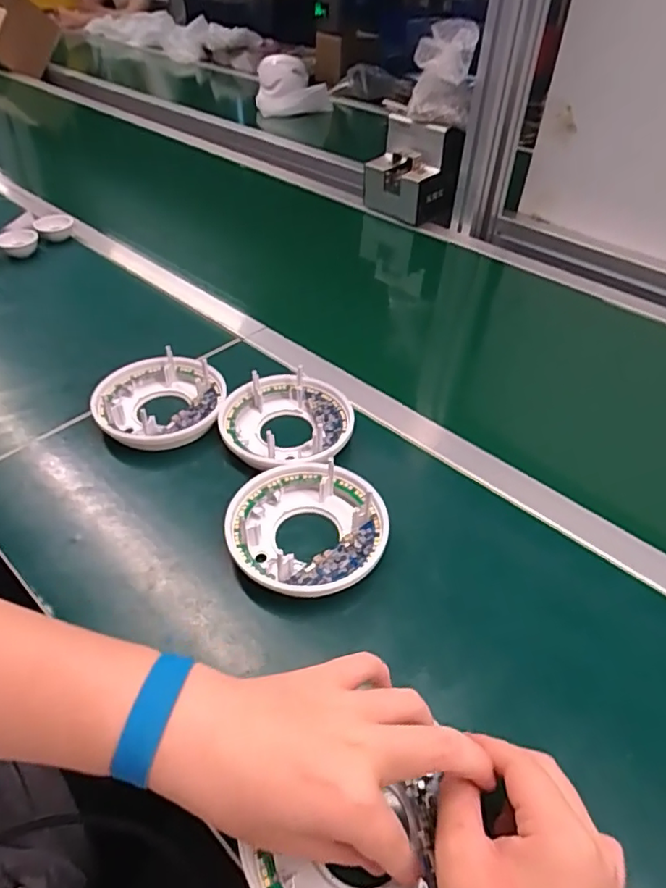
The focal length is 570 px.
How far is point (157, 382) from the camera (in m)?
0.574
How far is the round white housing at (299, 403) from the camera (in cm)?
57.0
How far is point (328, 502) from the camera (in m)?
0.457
